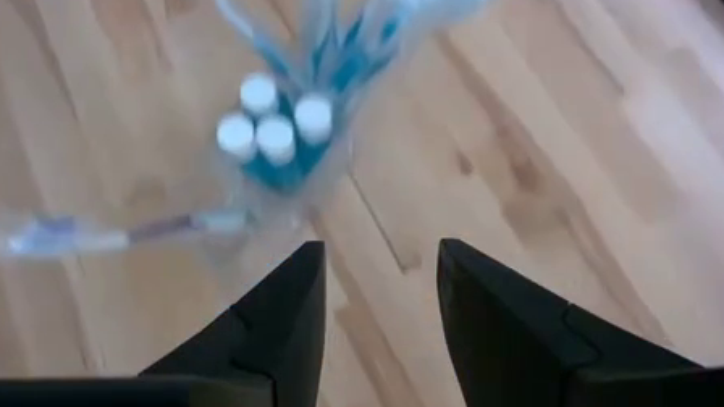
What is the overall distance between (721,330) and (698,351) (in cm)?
2.4

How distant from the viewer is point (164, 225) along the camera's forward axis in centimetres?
39.4

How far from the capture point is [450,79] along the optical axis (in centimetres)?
43.3

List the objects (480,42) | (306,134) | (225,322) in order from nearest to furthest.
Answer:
(225,322) < (306,134) < (480,42)

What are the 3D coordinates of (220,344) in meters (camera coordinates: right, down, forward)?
(-0.017, 0.017, 0.064)

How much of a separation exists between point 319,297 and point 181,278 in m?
0.323

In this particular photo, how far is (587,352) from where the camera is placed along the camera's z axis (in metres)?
0.064

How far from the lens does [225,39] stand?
439mm

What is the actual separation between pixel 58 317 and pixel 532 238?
1.153 feet

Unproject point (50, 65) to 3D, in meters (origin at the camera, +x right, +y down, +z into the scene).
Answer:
(-0.264, -0.117, 0.428)

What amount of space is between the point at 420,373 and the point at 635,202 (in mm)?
210

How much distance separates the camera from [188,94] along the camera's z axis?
16.71 inches

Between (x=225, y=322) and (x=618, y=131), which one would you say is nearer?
(x=225, y=322)

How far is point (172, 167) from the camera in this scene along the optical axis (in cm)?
40.7

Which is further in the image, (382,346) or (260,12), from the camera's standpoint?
(260,12)

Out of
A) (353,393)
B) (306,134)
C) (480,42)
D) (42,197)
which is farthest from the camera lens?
(480,42)

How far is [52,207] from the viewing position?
39.5cm

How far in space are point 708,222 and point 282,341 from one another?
43.6 cm

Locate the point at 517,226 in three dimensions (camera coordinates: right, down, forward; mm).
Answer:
(117, 17, 401)

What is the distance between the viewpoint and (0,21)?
0.439 meters

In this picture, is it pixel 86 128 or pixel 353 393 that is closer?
pixel 353 393

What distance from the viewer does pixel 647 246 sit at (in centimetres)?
40.0

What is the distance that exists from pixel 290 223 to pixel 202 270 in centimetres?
7.2
